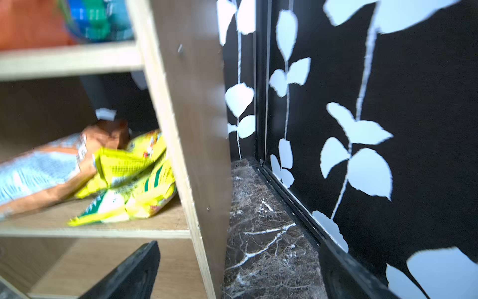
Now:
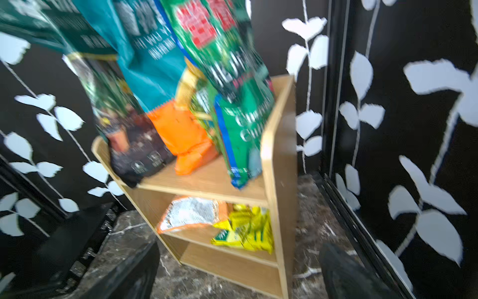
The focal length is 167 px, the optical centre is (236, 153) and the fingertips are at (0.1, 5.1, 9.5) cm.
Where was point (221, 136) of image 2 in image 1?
out of view
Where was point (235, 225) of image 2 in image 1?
[109, 173]
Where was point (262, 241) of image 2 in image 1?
[156, 186]
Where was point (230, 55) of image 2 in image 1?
out of view
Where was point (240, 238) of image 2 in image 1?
[123, 200]
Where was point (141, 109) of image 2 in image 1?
out of view
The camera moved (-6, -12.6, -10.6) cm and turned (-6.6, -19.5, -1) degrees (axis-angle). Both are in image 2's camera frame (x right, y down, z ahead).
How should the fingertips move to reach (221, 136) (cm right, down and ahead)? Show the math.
Match in image 1: out of view, so can't triangulate
Estimated depth ≈ 21.7 cm
Right of the camera = (x - centre x) × depth / focal length = (221 - 236) × 21.7 / 167 = -1.9 cm
Down from the camera = (y - centre y) × depth / focal length = (136 - 153) × 21.7 / 167 = -2.2 cm
From the fingertips = (right, down, depth) - fingertips = (-1.9, -2.2, 21.7) - (0.1, 5.1, 9.5) = (-2.0, -7.3, 12.2) cm
Would closing now pinch that exact spot? no
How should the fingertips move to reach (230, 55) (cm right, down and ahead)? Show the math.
Match in image 1: out of view, so can't triangulate
Estimated depth ≈ 17.4 cm
Right of the camera ≈ -0.6 cm
Down from the camera ≈ -9.5 cm
From the fingertips = (right, down, depth) - fingertips = (-0.6, -9.5, 17.4) - (0.1, 5.1, 9.5) = (-0.7, -14.6, 7.9) cm
Would closing now pinch that exact spot? no
